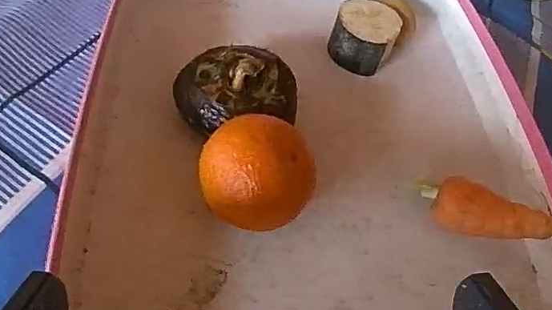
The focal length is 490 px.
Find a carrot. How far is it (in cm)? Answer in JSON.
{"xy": [465, 206], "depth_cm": 17.5}
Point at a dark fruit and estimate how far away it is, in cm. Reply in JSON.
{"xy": [224, 83], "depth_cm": 18.3}
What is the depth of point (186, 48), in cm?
22.7
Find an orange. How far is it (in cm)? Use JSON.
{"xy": [255, 163], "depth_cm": 14.9}
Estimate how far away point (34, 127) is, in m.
0.18
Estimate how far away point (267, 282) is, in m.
0.16
